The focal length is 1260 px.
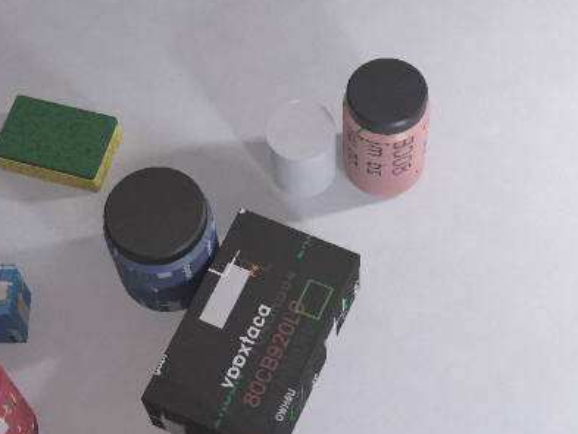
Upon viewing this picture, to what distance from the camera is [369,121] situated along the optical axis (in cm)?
90.4

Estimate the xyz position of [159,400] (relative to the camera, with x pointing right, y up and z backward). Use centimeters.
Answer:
(-8.9, -12.6, -86.8)

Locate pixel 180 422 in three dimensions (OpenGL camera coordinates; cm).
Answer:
(-7.6, -14.3, -88.0)

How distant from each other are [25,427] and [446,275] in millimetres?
333

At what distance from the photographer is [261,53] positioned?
1066 millimetres

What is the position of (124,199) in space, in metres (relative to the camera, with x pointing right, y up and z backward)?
(-0.118, 0.013, -0.899)

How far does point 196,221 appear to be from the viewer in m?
0.888

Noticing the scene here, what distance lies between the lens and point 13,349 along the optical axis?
956 millimetres

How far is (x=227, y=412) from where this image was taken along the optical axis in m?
0.862

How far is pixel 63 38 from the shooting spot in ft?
3.548

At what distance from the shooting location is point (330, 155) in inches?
38.05

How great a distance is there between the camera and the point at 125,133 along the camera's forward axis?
1.037 meters

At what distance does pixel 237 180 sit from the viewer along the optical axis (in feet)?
3.323
